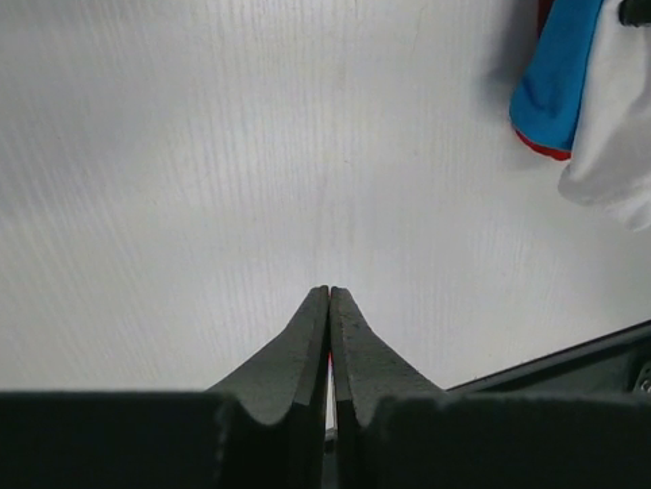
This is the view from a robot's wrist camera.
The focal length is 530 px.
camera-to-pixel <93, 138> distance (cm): 22.7
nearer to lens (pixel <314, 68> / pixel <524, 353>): pixel <314, 68>
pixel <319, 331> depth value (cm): 10.6
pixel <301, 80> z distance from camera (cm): 24.3
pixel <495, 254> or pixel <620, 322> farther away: pixel <620, 322>
